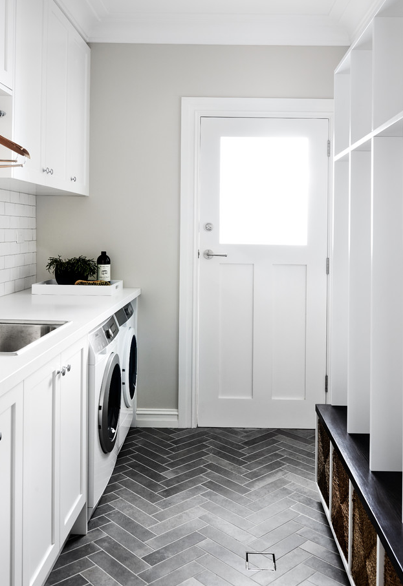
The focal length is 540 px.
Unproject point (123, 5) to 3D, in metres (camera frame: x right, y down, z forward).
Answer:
(-0.46, -1.72, 3.23)

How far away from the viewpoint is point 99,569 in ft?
6.75

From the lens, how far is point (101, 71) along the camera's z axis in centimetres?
350

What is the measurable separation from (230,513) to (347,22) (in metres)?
2.92

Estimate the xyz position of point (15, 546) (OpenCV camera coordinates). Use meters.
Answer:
(-0.50, 0.68, 1.46)

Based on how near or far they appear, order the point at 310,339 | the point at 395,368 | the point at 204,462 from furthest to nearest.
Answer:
the point at 310,339 > the point at 204,462 > the point at 395,368

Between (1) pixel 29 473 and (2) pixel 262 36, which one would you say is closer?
(1) pixel 29 473

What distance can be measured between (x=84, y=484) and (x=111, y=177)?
2.03 m

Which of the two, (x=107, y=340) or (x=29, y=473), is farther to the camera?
(x=107, y=340)

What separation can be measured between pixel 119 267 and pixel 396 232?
2.13m

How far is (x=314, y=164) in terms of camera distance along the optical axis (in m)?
3.54

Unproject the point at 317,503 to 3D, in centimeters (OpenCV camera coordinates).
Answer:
(56, 102, 261)

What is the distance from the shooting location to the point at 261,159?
3.55 metres

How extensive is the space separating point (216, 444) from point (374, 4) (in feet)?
8.86

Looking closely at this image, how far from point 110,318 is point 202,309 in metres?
1.04

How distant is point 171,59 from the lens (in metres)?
3.50

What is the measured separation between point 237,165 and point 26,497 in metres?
2.56

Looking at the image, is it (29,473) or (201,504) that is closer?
(29,473)

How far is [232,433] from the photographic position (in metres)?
3.55

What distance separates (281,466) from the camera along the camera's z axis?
9.97 ft

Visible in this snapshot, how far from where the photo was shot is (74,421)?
2.07m

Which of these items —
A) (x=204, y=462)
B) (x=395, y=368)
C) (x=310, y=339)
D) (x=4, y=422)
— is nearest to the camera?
(x=4, y=422)

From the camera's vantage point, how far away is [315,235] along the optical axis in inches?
140
